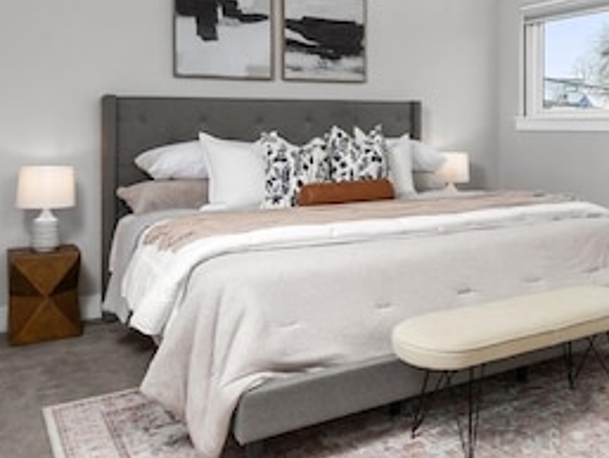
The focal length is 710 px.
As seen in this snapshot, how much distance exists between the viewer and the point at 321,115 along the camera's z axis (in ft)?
15.5

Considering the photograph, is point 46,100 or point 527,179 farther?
point 527,179

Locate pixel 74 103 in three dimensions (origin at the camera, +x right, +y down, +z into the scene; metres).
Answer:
(-1.24, -0.72, 4.28)

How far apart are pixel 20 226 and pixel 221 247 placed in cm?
203

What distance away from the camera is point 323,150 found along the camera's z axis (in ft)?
13.5

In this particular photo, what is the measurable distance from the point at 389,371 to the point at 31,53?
279 centimetres

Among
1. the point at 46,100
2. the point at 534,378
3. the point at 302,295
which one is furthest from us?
the point at 46,100

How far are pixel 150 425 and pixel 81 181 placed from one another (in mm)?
1889

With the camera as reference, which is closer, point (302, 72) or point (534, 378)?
point (534, 378)

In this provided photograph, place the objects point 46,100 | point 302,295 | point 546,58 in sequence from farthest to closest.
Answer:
point 546,58 > point 46,100 > point 302,295

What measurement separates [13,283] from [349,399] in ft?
7.26

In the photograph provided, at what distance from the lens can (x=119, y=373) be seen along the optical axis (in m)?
3.52

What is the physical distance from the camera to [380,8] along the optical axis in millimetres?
4923

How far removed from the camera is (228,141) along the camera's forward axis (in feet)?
14.3

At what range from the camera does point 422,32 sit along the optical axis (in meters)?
5.08

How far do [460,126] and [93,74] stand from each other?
8.39 ft

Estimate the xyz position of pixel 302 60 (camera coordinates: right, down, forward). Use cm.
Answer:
(0, -112, 472)

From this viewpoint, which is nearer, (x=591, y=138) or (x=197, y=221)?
(x=197, y=221)

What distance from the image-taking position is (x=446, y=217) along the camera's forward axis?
3027 mm

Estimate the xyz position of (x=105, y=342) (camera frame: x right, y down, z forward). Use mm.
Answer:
(-952, 543, 3995)

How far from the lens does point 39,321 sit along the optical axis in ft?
13.2

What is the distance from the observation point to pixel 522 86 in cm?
514

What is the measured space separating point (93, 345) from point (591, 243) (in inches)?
98.7
